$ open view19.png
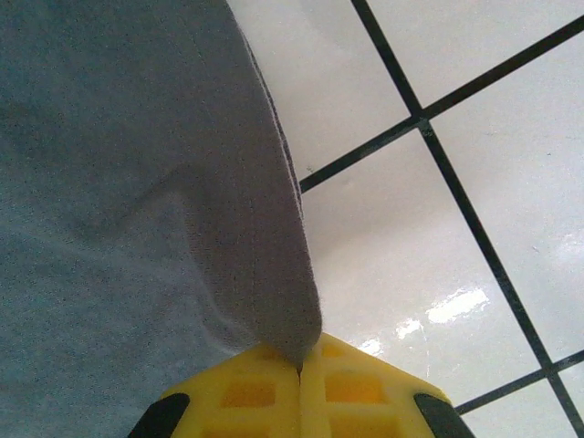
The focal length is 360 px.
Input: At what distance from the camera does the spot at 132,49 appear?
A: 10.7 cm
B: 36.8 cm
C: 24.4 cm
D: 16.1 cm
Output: A
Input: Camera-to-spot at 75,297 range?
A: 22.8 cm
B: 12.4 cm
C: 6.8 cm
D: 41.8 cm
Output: B
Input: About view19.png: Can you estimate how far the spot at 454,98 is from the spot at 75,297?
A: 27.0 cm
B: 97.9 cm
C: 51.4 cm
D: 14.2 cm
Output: D
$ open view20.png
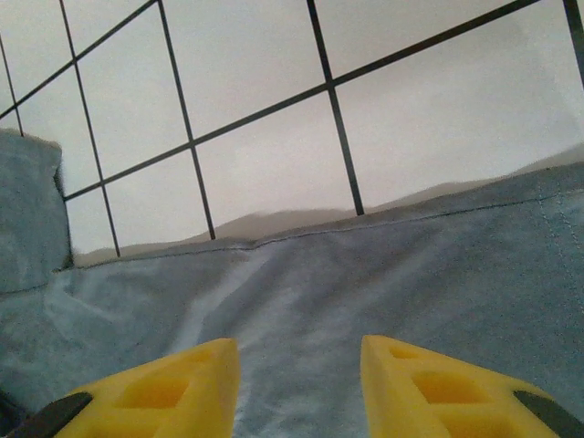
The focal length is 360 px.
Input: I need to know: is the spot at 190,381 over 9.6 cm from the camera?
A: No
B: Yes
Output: A
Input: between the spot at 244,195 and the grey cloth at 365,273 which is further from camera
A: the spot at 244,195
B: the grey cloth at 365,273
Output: A
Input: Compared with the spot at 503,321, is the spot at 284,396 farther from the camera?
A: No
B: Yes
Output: B
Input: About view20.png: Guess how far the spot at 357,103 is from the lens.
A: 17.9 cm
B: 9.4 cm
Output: A
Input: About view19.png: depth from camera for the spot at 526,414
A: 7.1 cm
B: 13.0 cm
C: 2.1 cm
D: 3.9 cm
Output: B
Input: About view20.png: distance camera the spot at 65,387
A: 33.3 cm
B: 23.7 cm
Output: A
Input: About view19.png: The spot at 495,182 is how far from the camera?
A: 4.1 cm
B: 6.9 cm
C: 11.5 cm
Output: C
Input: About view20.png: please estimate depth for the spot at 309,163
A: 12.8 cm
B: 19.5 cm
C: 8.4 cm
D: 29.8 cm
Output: B
